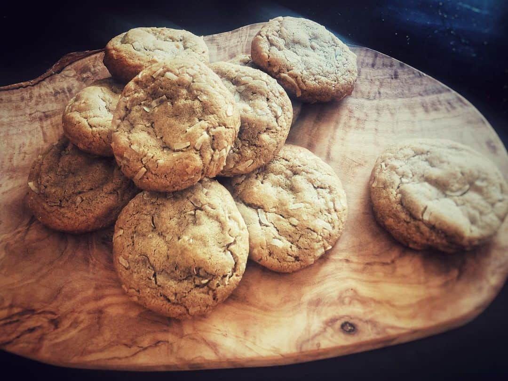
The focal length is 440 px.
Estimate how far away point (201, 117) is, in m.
0.220
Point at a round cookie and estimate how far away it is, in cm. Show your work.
Pixel: (181, 248)
Edge pixels: (123, 284), (239, 213)
Span in pixels = sqrt((239 - 123)**2 + (284 - 213)**2) = 136 px
Real span ~ 7.2 cm
Distance = focal length * real span / span in pixels = 440 * 7.2 / 136 = 23.3 cm
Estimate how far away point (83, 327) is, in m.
0.235
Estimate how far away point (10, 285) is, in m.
0.248
